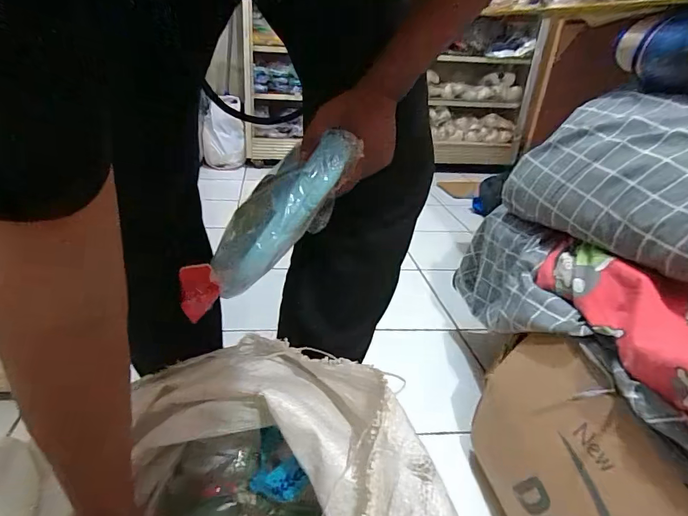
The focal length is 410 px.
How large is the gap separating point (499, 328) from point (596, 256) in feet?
0.615

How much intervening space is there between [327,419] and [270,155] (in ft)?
6.625

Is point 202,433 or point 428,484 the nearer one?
point 428,484

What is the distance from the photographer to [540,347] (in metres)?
0.626

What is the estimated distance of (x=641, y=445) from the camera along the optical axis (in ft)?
1.500

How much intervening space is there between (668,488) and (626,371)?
0.387 ft

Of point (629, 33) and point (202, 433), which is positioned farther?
point (629, 33)

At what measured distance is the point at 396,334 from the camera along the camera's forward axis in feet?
3.356

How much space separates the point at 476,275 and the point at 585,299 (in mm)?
356

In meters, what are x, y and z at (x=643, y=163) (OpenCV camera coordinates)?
(0.400, -0.127, 0.592)

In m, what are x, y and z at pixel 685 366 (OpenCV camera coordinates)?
(0.315, 0.102, 0.413)

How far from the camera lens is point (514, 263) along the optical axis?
751mm

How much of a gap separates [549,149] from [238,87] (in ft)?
5.465

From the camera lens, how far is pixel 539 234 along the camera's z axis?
75.1cm

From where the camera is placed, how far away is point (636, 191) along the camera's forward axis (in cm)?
57.7

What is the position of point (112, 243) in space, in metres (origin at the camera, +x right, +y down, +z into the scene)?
(-0.161, -0.010, 0.268)

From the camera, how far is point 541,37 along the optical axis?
2285 mm

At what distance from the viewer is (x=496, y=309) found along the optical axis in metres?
0.764

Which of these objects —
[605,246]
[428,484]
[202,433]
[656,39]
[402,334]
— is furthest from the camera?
[402,334]

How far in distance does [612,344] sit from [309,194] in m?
0.435

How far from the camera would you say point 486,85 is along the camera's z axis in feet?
8.140

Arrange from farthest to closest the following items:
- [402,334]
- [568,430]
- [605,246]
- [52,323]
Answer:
[402,334], [605,246], [568,430], [52,323]

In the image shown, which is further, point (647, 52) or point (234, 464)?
point (647, 52)
